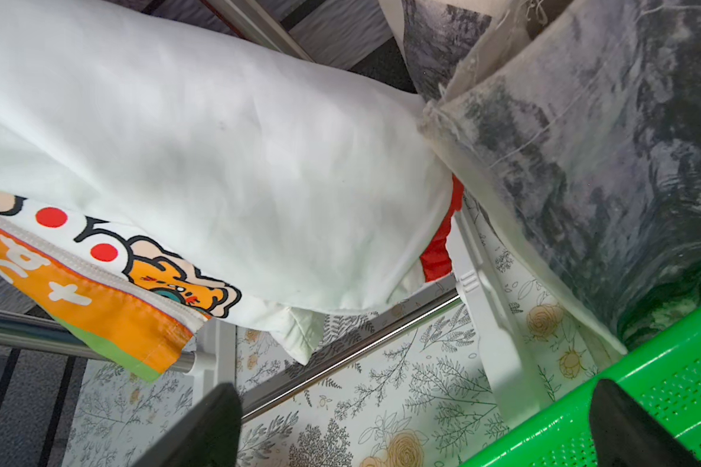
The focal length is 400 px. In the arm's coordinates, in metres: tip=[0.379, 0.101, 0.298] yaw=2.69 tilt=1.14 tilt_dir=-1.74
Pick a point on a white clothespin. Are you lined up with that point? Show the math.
White clothespin: pixel (508, 364)
Spot straight below the gripper: (606, 448)
Error right in the picture ≈ -0.055 m
Error up in the picture ≈ 0.053 m
Picture right, in the arm's axes = (cos(yaw), sin(yaw)) = (cos(2.69), sin(2.69)) = (-0.900, 0.436)
Picture up, in the arm's axes = (-sin(yaw), cos(yaw)) = (-0.436, -0.900)
Move = error right * picture right + error up * picture up = -0.055 * (-0.900, 0.436) + 0.053 * (-0.436, -0.900) = (0.026, -0.072) m
Target = tip + move = (0.379, 0.101) + (0.026, -0.072) = (0.405, 0.029) m
Distance to move = sqrt(0.026^2 + (-0.072)^2) = 0.077 m
Lined up (within 0.02 m)? 0.077 >= 0.02, so no
